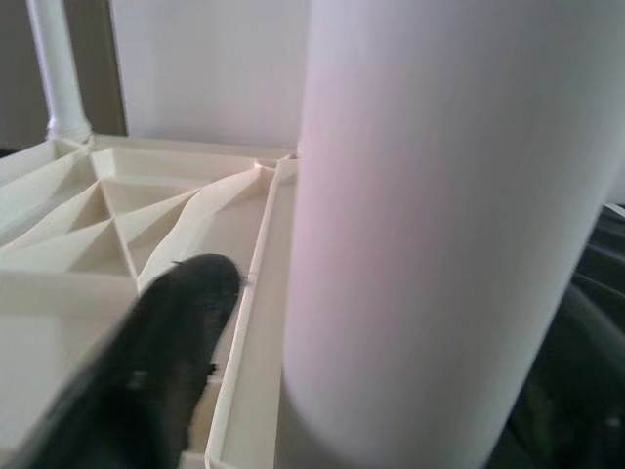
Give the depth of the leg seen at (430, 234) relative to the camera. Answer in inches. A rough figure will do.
The leg seen at (430, 234) sits about 2 inches away.
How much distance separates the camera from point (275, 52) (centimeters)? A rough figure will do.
The depth is 51 centimeters.
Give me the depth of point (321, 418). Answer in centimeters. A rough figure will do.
Maybe 6 centimeters.
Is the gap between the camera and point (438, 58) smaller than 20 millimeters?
no
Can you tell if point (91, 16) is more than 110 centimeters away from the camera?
no
